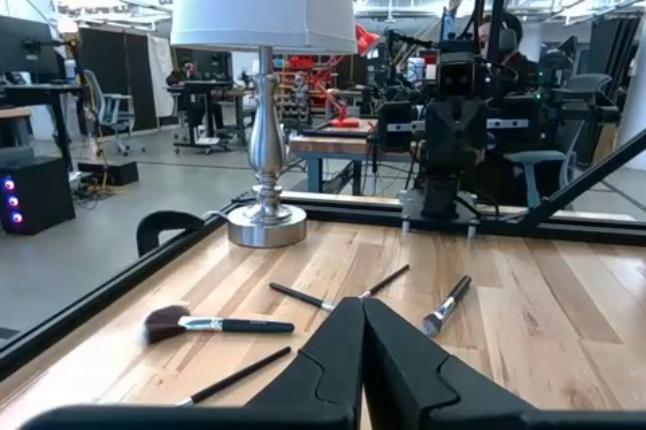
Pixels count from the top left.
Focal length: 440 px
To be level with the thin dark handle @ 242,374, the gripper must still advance 19.3 centimetres.
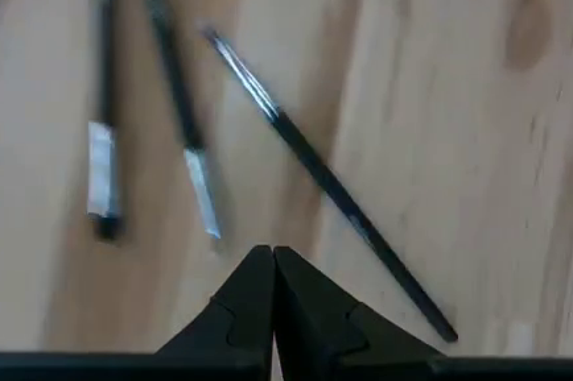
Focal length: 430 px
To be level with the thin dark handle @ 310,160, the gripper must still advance 5.1 centimetres.
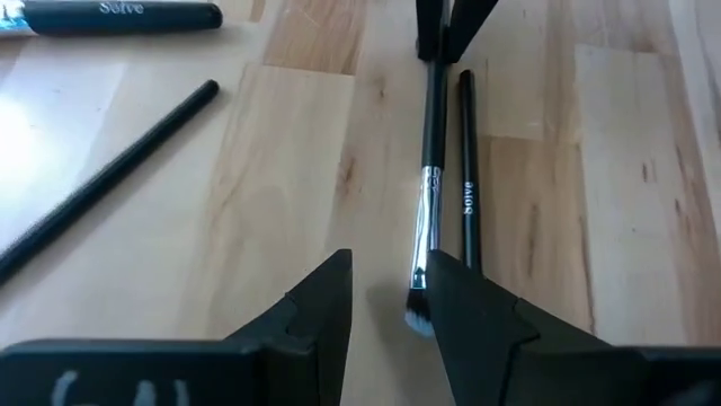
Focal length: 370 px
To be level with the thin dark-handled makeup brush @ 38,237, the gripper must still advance 0.8 centimetres.
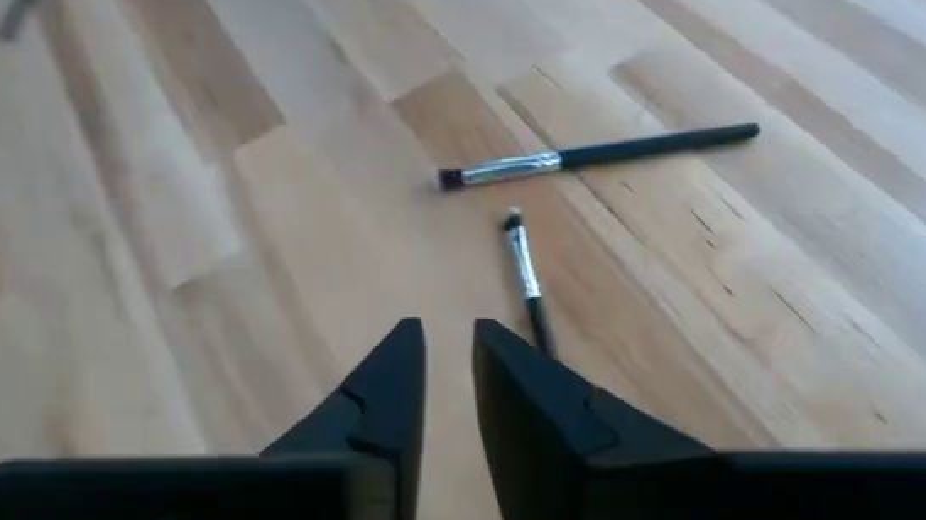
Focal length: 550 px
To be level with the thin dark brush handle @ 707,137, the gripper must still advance 13.0 centimetres.
